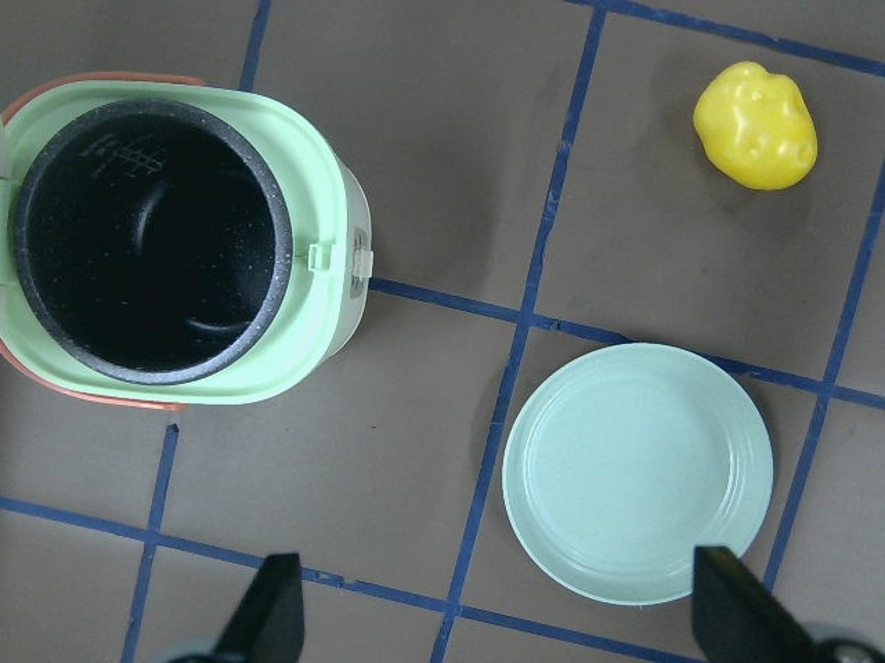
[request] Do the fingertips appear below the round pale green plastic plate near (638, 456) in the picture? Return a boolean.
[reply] True
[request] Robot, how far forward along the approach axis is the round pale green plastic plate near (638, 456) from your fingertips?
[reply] 12.9 in
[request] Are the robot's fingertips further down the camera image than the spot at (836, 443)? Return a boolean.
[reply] True
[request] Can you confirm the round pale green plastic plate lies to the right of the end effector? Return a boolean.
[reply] True
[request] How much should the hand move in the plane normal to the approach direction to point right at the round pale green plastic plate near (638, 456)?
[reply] Right 5.3 in; down 2.7 in
